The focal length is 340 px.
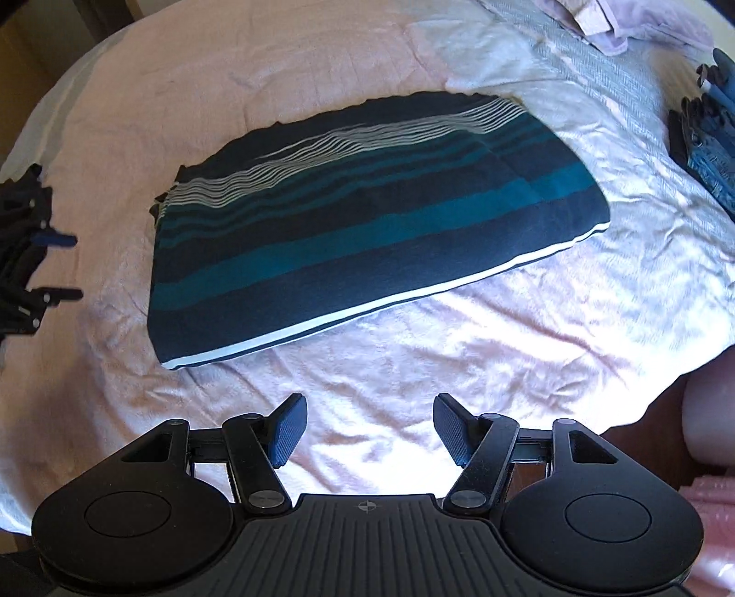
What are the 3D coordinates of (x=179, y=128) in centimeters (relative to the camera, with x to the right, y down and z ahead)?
(-28.3, -30.3, 42.7)

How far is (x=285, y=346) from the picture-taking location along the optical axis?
1.011ft

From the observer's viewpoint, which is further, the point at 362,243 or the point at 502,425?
the point at 362,243

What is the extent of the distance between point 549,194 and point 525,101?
23.4cm

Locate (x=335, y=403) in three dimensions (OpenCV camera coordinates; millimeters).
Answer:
(-20, 71, 288)

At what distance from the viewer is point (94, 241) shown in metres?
0.379

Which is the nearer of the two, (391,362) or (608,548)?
(608,548)

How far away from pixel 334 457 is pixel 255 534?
242 millimetres

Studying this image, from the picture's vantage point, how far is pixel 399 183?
0.310m

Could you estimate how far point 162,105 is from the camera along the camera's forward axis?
1.450 ft

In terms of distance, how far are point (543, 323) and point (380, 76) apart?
43.3 cm

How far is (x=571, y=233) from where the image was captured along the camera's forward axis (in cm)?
28.4

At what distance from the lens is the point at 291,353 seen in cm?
30.6

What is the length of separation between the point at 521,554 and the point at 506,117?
1.461 ft

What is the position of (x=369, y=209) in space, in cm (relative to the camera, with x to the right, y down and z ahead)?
(1.0, -10.1, 30.0)

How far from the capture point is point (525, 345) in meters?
0.293

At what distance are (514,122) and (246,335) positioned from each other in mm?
380

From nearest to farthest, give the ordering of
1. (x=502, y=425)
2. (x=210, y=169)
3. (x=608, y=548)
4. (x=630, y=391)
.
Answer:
(x=608, y=548), (x=502, y=425), (x=630, y=391), (x=210, y=169)

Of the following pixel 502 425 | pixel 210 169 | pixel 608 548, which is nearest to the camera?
pixel 608 548

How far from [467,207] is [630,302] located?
0.727 feet

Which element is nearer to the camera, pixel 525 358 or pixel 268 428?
pixel 268 428

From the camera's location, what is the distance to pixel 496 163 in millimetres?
307

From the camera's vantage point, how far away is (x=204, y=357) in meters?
0.266
